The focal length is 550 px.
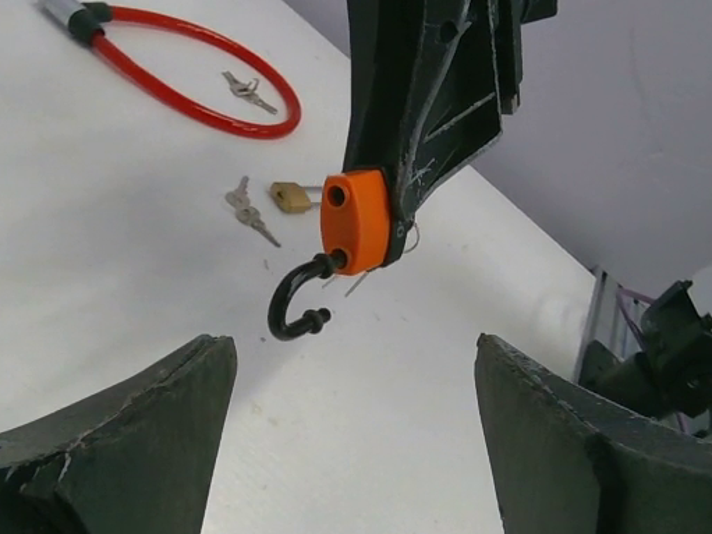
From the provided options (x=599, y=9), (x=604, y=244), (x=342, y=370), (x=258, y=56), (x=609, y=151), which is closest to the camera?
(x=342, y=370)

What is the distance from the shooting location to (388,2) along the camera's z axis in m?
0.246

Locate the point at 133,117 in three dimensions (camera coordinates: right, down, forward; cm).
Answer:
(-18.2, -12.2, 44.5)

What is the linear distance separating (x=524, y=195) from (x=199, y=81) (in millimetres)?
485

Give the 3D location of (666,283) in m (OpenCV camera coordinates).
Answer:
(0.437, 0.024, 0.767)

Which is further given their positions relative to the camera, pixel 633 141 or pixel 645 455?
pixel 633 141

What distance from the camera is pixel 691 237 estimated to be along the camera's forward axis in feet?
2.397

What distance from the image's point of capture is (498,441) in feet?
0.409

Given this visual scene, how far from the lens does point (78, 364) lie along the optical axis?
0.287 meters

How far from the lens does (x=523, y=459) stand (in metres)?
0.106

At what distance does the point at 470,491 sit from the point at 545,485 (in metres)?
0.310

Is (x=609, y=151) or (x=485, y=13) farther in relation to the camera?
(x=609, y=151)

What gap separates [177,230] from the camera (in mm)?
389

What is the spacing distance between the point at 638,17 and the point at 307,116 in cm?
42.1

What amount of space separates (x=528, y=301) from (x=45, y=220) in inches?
18.57

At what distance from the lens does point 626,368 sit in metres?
0.507

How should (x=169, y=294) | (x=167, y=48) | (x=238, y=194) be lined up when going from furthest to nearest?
(x=167, y=48)
(x=238, y=194)
(x=169, y=294)

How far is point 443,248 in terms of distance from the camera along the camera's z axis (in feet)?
1.894

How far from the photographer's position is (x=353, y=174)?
0.229 m

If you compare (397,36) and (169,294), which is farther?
(169,294)

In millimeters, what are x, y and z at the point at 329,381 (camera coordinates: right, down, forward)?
(-18, 79, 374)
